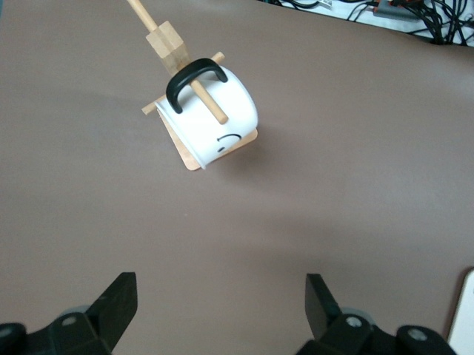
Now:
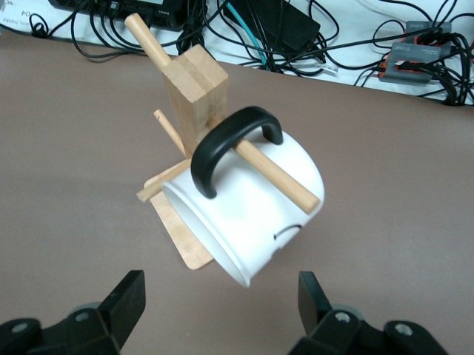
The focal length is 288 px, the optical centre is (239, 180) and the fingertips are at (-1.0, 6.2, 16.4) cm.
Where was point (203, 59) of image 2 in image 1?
[169, 31]
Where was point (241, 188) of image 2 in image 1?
[197, 108]
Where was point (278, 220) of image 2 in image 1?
[219, 129]
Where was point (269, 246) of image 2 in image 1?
[216, 146]
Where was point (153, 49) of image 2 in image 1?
[143, 16]
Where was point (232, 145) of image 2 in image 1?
[187, 82]
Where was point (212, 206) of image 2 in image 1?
[179, 118]
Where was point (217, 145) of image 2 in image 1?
[178, 82]
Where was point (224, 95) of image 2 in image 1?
[184, 51]
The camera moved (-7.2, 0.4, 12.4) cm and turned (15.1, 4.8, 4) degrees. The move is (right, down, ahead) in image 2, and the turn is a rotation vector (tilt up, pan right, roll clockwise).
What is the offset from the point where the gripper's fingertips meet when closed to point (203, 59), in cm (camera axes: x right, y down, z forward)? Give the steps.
In image 1: (169, 31)
Lens distortion: small
With the camera's turn undone = (169, 31) rotated by (-15.1, -4.8, -4) degrees = (143, 121)
Shift in y = 121 - 59 = 62 px
Pixels from centre = 121 - 180 = -59 px
Depth = (focal length * move down - pixels from centre * move ahead) / shift = (288 * 0.4 - (-59) * 12.4) / 62 = (115.2 - (-731.6)) / 62 = 846.8 / 62 = 13.7 cm
Right of the camera = (x - centre x) * depth / focal length = (203 - 239) * 13.7 / 288 = -1.7 cm
Down from the camera = (y - centre y) * depth / focal length = (59 - 180) * 13.7 / 288 = -5.8 cm
From the fingertips = (right, down, depth) - fingertips = (-1.7, -5.8, 13.7) - (-1.0, 6.2, 16.4) = (-0.7, -12.0, -2.7) cm
Is that point where the fingertips would close? no
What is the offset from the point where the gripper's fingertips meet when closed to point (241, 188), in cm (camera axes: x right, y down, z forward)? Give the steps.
In image 1: (197, 108)
Lens distortion: small
With the camera's turn undone = (197, 108) rotated by (-15.1, -4.8, -4) degrees = (171, 189)
Shift in x = 171 - 241 = -70 px
Pixels from centre = 171 - 239 = -68 px
Depth = (focal length * move right - pixels from centre * move ahead) / shift = (288 * (-7.2) - (-68) * 12.4) / (-70) = (-2073.6 - (-843.2)) / (-70) = -1230.4 / (-70) = 17.6 cm
Right of the camera = (x - centre x) * depth / focal length = (241 - 239) * 17.6 / 288 = 0.1 cm
Down from the camera = (y - centre y) * depth / focal length = (188 - 180) * 17.6 / 288 = 0.5 cm
From the fingertips = (right, down, depth) - fingertips = (0.1, 0.5, 17.6) - (-1.0, 6.2, 16.4) = (1.1, -5.7, 1.2) cm
Is that point where the fingertips would close? no
